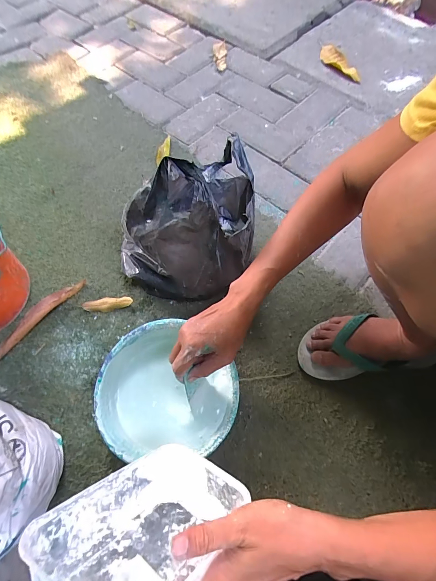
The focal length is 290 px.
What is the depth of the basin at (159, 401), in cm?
44.6
